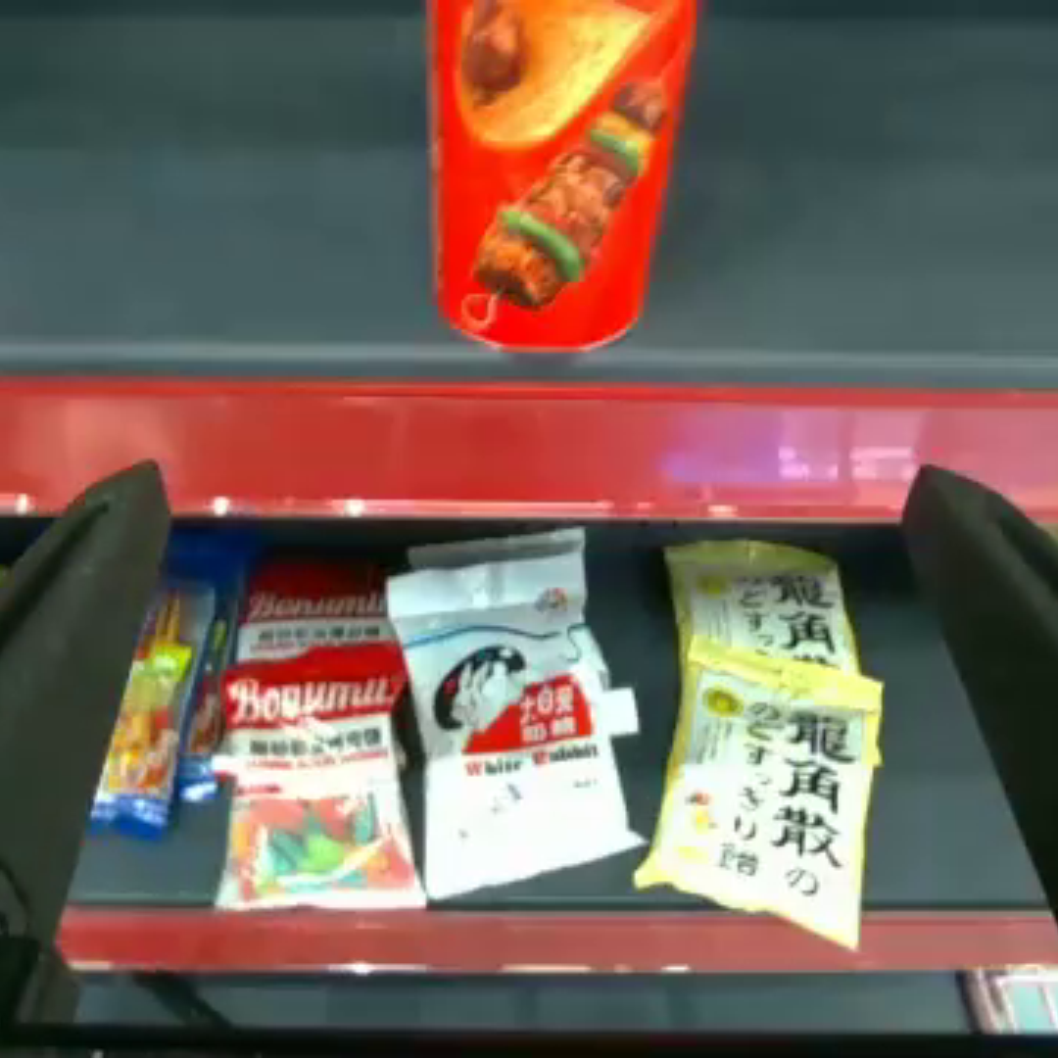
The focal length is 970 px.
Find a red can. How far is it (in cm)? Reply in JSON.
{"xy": [556, 72], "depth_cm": 22.6}
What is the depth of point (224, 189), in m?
0.361
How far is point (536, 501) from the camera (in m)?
0.291
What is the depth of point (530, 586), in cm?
69.0
